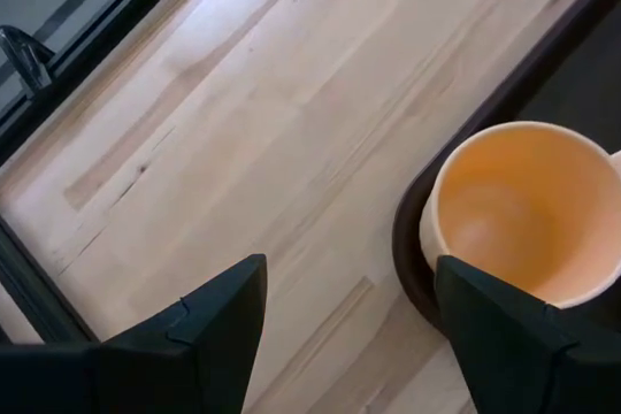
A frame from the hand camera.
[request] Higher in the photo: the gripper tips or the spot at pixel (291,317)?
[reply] the gripper tips
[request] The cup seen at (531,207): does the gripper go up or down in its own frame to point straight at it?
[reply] down
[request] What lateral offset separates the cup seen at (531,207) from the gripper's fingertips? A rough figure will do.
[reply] 5 in to the right
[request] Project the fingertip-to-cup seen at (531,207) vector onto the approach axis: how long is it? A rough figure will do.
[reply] about 5 in
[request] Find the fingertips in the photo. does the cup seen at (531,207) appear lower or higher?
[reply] higher
